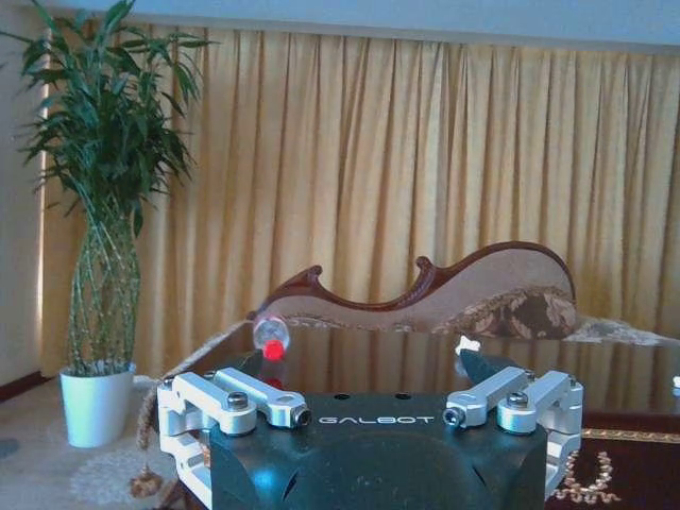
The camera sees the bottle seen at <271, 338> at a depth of 69 cm.
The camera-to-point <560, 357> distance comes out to 83 cm.
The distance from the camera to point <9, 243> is 240 cm.
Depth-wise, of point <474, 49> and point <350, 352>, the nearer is point <350, 352>.
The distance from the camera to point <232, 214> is 268 cm.
